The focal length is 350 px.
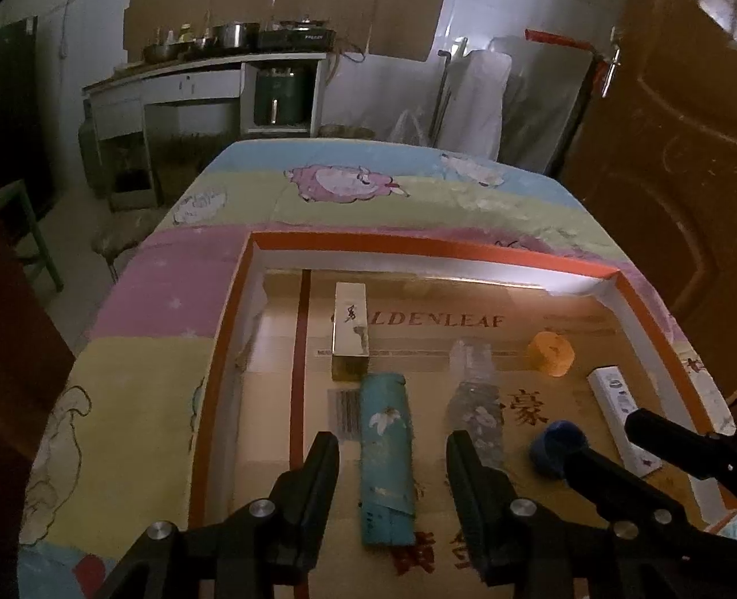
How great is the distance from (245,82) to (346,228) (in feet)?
4.635

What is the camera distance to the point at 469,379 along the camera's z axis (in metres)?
0.161

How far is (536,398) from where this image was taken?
180 mm

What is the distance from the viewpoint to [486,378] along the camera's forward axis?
0.162 metres

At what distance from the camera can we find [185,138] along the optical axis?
1552 millimetres

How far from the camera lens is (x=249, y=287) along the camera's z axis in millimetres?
211

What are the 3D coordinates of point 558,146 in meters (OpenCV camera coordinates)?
(0.633, -0.555, 1.007)

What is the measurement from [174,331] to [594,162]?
1.054m

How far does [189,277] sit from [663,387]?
36.1 centimetres

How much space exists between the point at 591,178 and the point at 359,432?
100.8 cm

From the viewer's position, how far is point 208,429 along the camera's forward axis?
129 millimetres

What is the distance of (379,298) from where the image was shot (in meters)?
0.230

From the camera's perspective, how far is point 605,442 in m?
0.161

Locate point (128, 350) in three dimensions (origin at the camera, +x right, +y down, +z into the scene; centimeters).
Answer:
(-14.7, 2.5, 17.7)

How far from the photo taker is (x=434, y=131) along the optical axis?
1.768 m

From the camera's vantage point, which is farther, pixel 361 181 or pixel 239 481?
pixel 361 181

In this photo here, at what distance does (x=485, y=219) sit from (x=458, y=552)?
1.014 feet

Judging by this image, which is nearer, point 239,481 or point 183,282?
point 239,481

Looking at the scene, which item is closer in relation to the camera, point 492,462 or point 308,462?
point 308,462

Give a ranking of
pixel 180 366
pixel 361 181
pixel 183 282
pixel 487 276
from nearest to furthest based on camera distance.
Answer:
pixel 180 366, pixel 183 282, pixel 487 276, pixel 361 181

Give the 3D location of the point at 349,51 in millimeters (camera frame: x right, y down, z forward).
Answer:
(-126, -1321, 1525)

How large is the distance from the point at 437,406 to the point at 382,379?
0.034 metres

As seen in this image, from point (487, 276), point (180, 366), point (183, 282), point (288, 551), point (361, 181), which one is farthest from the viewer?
point (361, 181)
